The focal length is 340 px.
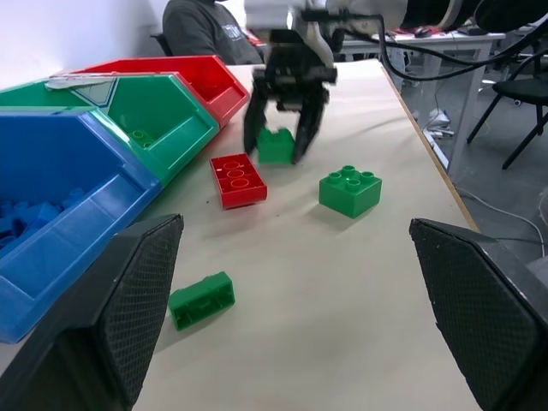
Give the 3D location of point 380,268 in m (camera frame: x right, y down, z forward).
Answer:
(0.060, 0.035, 0.188)

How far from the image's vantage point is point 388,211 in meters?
0.24

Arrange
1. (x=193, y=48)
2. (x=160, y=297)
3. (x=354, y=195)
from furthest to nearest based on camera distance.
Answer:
1. (x=193, y=48)
2. (x=354, y=195)
3. (x=160, y=297)

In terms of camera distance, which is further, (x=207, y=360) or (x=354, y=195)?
(x=354, y=195)

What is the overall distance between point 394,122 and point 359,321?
0.951 feet

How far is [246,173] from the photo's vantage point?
0.27 metres

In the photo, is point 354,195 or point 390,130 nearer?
point 354,195

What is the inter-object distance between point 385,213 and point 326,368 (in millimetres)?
129

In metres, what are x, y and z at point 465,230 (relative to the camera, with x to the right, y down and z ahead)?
(0.047, 0.006, 0.081)

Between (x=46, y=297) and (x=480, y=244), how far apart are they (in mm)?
160

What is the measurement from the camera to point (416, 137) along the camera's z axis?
0.34m

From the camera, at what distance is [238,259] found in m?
0.20

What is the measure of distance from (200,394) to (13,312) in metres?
0.08

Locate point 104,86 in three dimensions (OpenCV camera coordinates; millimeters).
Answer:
(-165, -117, 328)

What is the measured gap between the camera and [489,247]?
0.07 metres

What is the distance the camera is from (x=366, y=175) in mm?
239

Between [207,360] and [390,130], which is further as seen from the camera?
[390,130]

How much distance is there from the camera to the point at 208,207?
0.26m

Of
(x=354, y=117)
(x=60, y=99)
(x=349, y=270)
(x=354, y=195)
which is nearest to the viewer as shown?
(x=349, y=270)

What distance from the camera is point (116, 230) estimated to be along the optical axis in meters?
0.18

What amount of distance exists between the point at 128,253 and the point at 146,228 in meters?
0.01

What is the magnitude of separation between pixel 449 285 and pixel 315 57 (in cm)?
24.5

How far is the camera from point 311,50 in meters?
0.27
